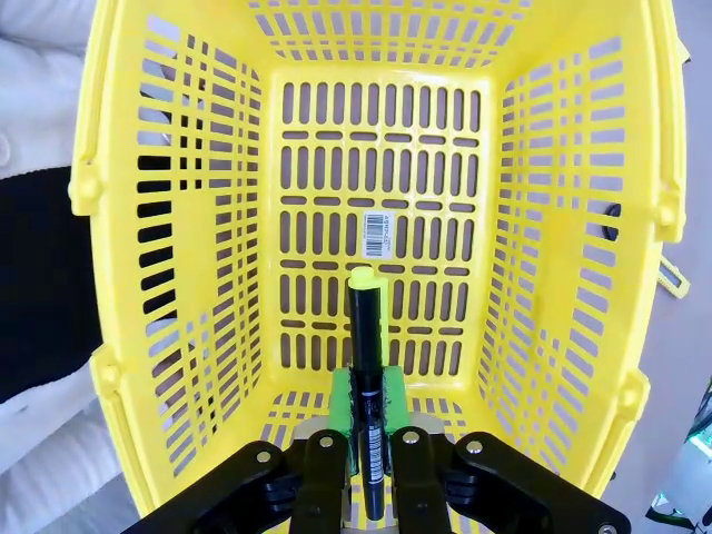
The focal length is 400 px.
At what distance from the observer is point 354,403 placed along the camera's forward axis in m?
0.129

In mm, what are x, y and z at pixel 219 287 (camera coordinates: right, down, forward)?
(-91, 11, 261)

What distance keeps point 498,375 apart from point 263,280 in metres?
0.207

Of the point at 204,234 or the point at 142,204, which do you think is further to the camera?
the point at 204,234

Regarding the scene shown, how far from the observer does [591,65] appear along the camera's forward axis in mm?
168

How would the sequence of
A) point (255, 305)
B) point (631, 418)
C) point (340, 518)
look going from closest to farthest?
point (340, 518), point (631, 418), point (255, 305)

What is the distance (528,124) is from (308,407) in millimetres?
280

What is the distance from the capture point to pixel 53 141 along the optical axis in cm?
20.6

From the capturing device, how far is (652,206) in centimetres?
13.7

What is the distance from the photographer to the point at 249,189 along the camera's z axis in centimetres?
29.1

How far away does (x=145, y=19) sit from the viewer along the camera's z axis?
14.5 centimetres

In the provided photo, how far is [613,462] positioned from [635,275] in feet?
0.317

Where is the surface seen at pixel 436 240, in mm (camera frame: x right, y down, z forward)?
(68, -25, 330)

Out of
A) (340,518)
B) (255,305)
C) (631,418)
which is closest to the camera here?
(340,518)

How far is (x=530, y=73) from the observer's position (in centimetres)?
23.7

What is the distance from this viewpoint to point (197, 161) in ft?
0.717

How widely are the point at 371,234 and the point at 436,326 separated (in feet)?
0.324

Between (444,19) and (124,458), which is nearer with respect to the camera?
(124,458)

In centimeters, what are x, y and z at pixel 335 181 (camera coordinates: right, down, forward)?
(-1.5, -7.2, 32.1)

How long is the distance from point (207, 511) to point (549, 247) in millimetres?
228

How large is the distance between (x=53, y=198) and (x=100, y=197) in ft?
0.369

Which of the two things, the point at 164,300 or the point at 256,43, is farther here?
the point at 256,43

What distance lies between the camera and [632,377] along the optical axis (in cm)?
15.1
